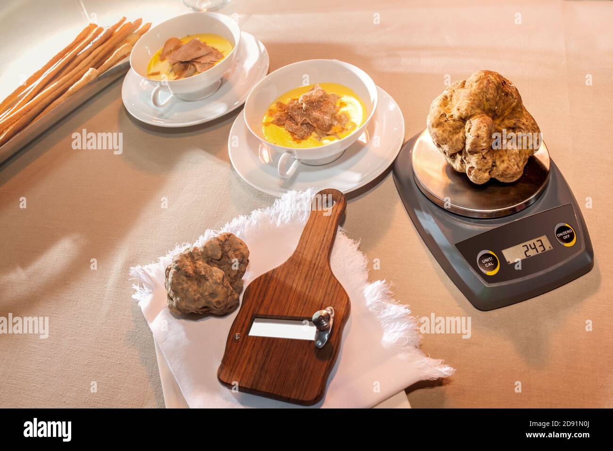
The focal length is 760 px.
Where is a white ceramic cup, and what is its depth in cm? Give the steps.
Location: (302, 79)
Edge pixels: (255, 135), (367, 74)
Apparent span = sqrt((367 - 255)^2 + (135 - 74)^2) = 128 px
Actual span ≈ 12.6 cm
Distance = focal length * actual span / apparent span = 760 * 12.6 / 128 = 74.8 cm
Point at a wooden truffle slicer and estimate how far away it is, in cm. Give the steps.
Location: (292, 303)
Edge pixels: (263, 395), (338, 191)
Apparent span = sqrt((338 - 263)^2 + (395 - 191)^2) = 217 px
Actual span ≈ 17.8 cm
Distance = focal length * actual span / apparent span = 760 * 17.8 / 217 = 62.3 cm
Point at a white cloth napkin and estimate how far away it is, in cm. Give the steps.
Location: (363, 332)
Edge pixels: (133, 295), (451, 369)
Apparent span = sqrt((451 - 133)^2 + (369 - 295)^2) = 326 px
Actual span ≈ 27.1 cm
Distance = focal length * actual span / apparent span = 760 * 27.1 / 326 = 63.2 cm
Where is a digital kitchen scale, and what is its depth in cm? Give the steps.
Location: (494, 225)
Edge pixels: (393, 174), (588, 271)
Apparent span = sqrt((588 - 393)^2 + (271 - 174)^2) = 218 px
Actual span ≈ 18.6 cm
Distance = focal length * actual span / apparent span = 760 * 18.6 / 218 = 64.8 cm
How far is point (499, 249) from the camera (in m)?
0.64
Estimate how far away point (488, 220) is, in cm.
65.3
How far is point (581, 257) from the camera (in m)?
0.63
